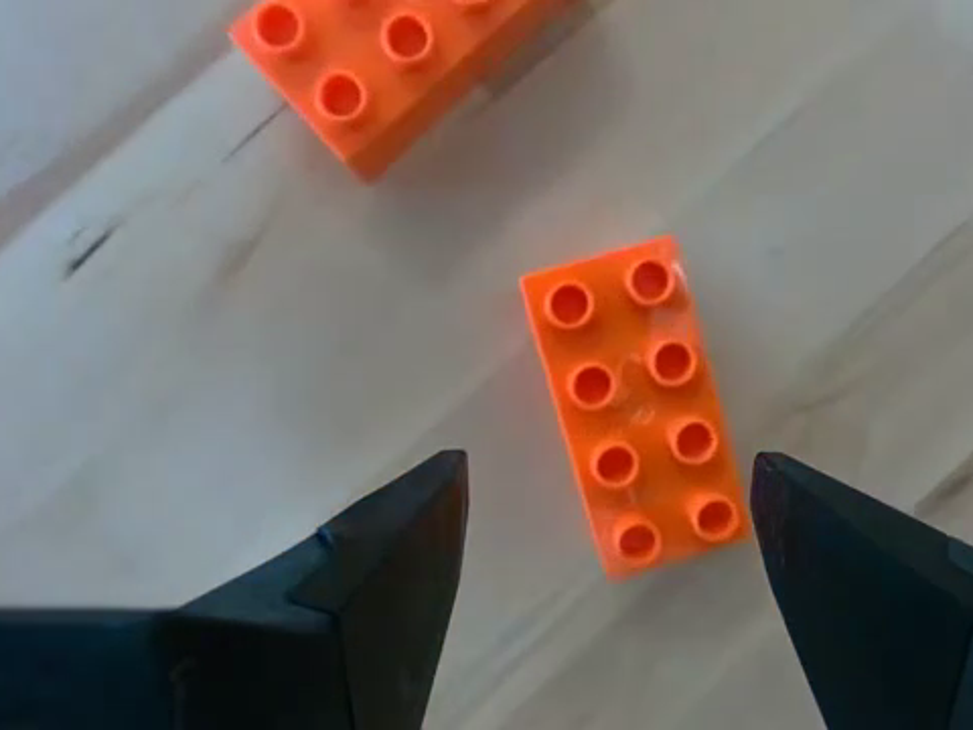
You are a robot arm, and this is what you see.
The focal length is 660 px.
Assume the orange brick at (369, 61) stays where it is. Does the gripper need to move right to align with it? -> No.
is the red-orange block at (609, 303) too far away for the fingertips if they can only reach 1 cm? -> Yes.
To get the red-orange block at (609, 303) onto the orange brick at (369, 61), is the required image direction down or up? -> Up.
